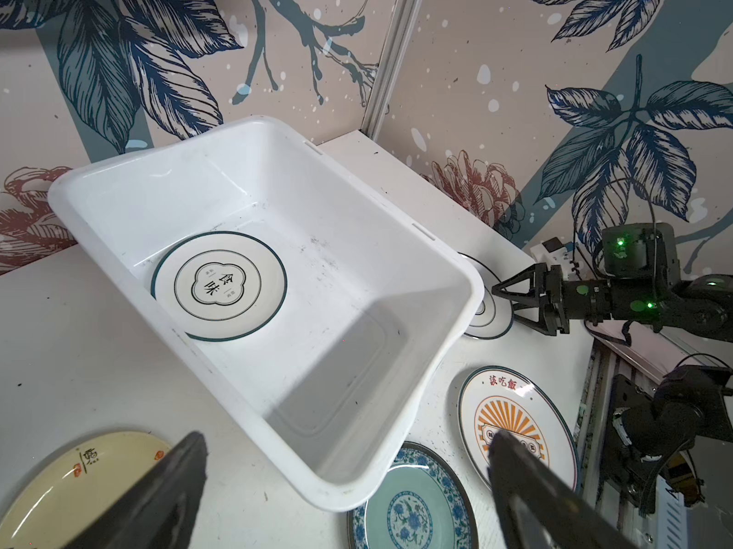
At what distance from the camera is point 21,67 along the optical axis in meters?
0.292

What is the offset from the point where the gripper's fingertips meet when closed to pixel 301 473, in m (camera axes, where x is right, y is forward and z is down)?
(-0.041, 0.131, 0.087)

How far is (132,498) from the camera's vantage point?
0.066 m

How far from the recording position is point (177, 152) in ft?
1.271

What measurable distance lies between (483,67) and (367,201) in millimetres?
441

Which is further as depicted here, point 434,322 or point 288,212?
point 288,212

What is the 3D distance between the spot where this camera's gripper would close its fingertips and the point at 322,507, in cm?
16.5

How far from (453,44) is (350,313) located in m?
0.587

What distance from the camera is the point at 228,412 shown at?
0.765 ft

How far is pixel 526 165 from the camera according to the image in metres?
0.701

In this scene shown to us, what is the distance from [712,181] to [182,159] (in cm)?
83.1

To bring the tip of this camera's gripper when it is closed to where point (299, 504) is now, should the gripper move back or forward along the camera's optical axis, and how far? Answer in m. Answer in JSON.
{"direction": "forward", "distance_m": 0.241}

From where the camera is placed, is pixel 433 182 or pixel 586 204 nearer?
pixel 586 204

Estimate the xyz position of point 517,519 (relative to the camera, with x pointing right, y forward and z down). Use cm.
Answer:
(3.9, 8.5, 6.0)

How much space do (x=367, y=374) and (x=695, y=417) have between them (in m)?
0.411

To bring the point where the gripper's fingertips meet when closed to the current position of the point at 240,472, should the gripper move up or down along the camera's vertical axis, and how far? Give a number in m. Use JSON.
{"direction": "down", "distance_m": 0.154}

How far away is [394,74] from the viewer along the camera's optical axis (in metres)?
0.772

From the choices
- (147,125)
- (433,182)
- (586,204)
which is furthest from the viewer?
(433,182)

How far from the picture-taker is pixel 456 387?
480 millimetres

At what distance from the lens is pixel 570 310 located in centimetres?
49.2

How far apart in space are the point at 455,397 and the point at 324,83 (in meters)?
0.629

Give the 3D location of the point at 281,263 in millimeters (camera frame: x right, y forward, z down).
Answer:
(-134, 477, -16)

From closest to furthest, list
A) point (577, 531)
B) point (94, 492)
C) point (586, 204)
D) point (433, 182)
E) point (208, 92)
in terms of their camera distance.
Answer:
point (577, 531)
point (94, 492)
point (208, 92)
point (586, 204)
point (433, 182)

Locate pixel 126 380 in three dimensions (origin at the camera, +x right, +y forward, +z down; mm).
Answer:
(-281, 345, 116)

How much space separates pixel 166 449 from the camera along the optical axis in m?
0.312

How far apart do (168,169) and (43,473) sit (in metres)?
0.328

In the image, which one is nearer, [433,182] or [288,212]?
[288,212]
